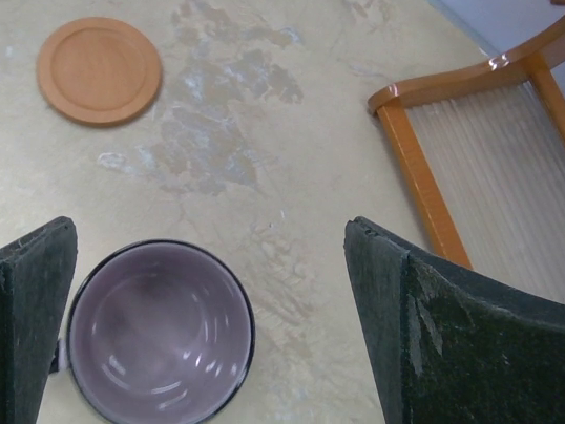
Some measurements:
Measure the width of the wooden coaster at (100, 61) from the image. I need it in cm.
8.9 centimetres
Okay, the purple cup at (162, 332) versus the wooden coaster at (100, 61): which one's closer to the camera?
the purple cup
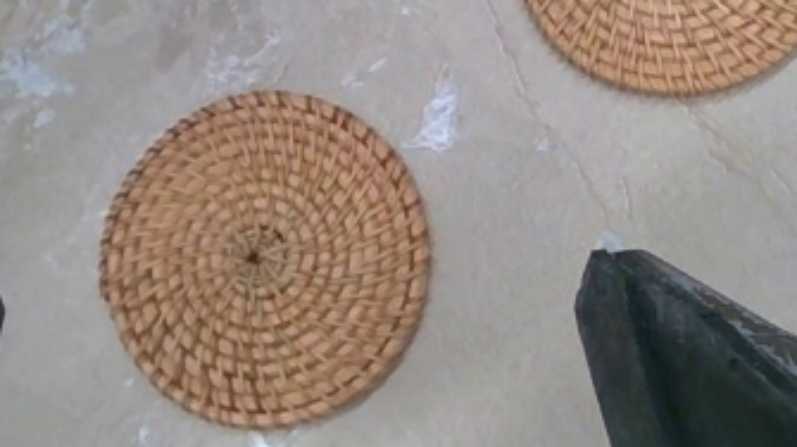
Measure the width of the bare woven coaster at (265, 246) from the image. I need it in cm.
10.6 centimetres
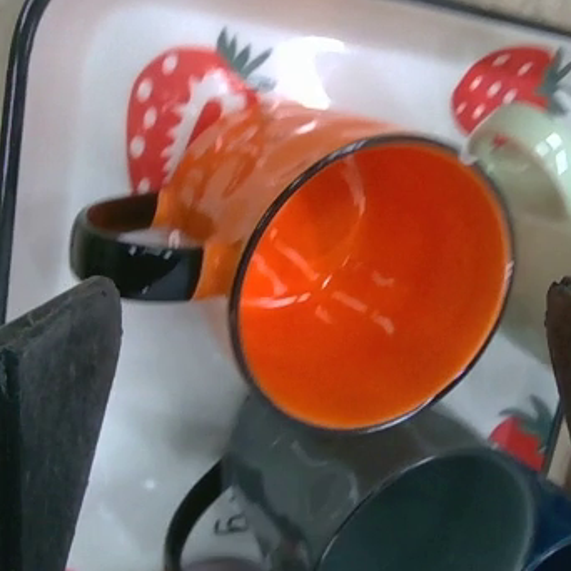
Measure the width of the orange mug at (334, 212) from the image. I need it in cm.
7.1 centimetres
